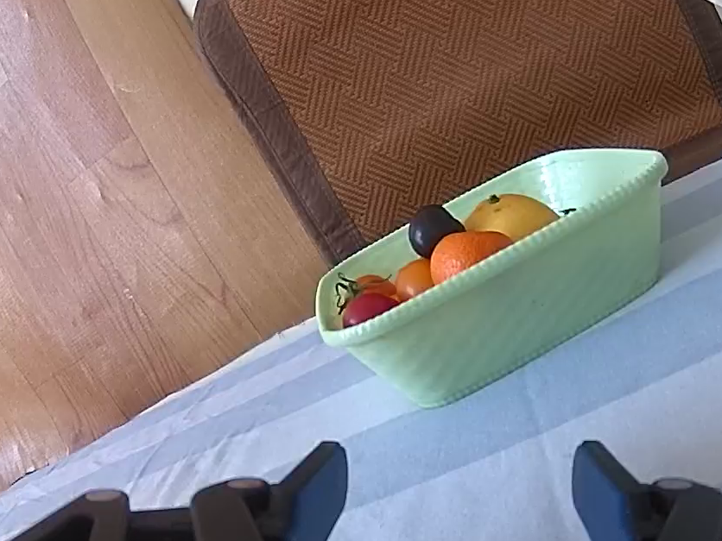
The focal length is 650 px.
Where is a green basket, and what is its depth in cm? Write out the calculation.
Pixel: (483, 323)
Edges: (353, 355), (659, 189)
Span in pixels = sqrt((659 - 353)^2 + (355 - 189)^2) = 348 px
Real span: about 14.8 cm
Depth = focal length * real span / span in pixels = 650 * 14.8 / 348 = 27.6 cm
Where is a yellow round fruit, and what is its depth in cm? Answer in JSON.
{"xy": [512, 214], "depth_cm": 30.0}
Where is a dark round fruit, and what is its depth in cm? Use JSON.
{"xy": [430, 222], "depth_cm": 29.4}
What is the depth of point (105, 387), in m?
0.577
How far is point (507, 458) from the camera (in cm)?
22.5
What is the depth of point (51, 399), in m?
0.578
